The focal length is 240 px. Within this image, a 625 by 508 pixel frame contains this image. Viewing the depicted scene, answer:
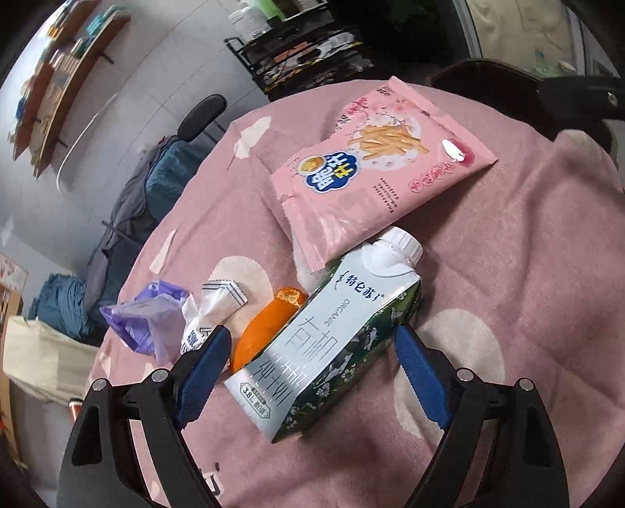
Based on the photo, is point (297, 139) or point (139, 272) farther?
point (139, 272)

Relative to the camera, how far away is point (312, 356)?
102mm

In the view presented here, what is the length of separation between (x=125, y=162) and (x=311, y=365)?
170.5 centimetres

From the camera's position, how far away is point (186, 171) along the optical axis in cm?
92.3

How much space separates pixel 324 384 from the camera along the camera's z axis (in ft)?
0.325

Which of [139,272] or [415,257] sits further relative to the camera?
[139,272]

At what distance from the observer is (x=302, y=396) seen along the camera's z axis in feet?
0.315

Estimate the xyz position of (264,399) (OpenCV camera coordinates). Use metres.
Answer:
(-0.023, 0.065, 0.100)

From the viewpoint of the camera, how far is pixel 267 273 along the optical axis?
19.3 centimetres

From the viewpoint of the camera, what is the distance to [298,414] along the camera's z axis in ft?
0.319

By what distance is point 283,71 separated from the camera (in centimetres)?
50.7

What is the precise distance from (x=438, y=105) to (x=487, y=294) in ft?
0.491

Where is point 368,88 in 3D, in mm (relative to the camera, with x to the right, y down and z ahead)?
(55, -176, 192)

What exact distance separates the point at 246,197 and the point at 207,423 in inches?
7.85

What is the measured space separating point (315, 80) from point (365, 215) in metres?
0.615

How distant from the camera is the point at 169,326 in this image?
7.07 inches

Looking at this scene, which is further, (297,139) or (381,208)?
(297,139)
